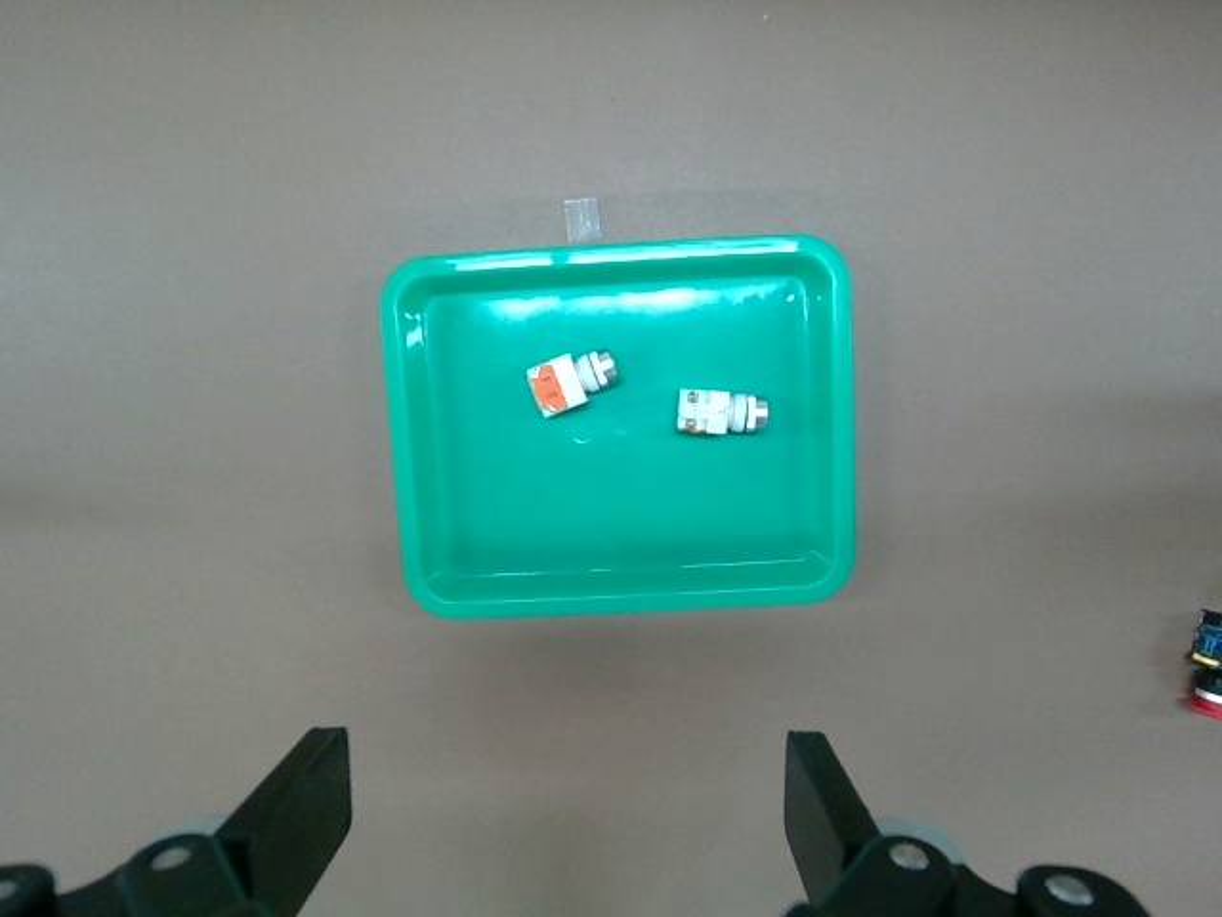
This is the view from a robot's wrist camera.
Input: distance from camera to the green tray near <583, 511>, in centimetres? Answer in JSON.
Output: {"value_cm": 56.4}
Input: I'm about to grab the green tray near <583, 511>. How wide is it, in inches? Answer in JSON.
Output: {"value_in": 12.9}
